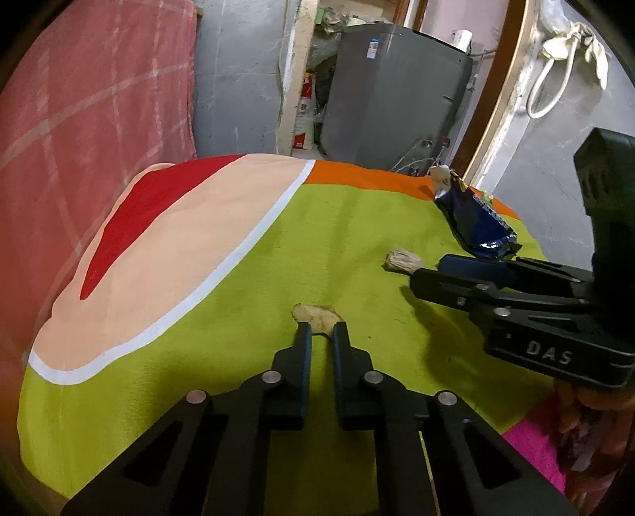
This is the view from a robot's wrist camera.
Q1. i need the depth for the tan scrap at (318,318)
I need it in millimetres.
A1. Looks like 121 millimetres.

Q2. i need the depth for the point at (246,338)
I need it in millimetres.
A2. Looks like 106 millimetres.

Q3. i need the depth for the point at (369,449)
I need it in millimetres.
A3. Looks like 81 millimetres.

